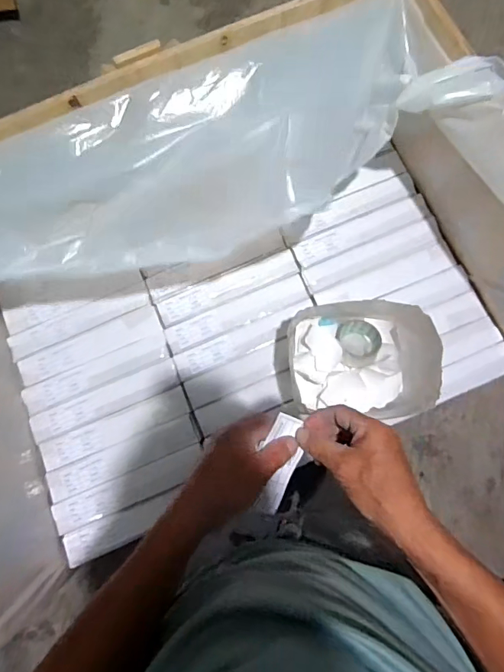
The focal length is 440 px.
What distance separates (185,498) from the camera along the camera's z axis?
41.2 centimetres

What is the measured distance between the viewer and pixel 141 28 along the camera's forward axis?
1.50m

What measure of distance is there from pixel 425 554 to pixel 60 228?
0.67 metres

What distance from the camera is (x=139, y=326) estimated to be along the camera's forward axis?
95.0 centimetres

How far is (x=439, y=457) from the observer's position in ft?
4.72

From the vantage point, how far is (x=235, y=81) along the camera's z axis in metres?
0.70

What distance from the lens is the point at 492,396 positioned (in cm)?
143.3

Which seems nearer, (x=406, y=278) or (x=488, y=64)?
(x=488, y=64)

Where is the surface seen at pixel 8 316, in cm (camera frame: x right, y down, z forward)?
(-53.6, -5.3, 93.9)

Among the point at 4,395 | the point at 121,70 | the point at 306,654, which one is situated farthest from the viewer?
the point at 4,395

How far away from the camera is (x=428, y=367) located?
0.80 meters

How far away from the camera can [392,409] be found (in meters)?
0.92

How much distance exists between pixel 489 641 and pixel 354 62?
810 millimetres

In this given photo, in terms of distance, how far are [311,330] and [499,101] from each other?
0.49 meters

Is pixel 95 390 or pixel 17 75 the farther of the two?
pixel 17 75

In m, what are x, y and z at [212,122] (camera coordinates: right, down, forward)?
(-0.073, -0.385, 0.732)

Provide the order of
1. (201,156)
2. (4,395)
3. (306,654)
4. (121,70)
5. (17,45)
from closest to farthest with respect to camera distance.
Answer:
(306,654), (121,70), (201,156), (4,395), (17,45)

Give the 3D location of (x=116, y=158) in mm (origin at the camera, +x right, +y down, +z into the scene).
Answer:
(-235, -312, 708)

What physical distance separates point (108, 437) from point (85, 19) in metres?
1.49

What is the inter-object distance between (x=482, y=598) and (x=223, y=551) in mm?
232

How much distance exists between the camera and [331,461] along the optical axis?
428 millimetres

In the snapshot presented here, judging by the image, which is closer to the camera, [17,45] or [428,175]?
[428,175]

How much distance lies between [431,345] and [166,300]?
52.8 centimetres
